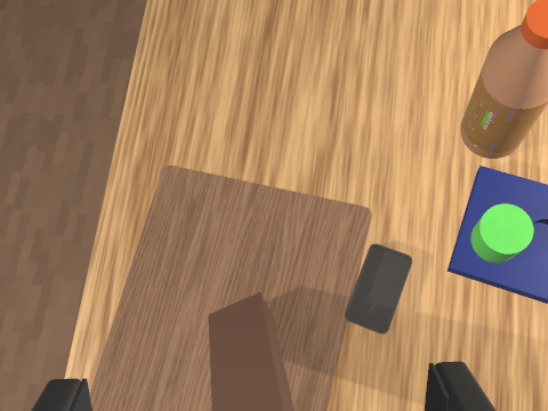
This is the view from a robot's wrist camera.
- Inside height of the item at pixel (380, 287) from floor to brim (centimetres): 0.8
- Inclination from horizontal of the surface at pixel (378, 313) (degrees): 0
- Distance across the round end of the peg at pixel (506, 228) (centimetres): 4.1
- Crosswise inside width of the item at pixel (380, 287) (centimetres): 3.7
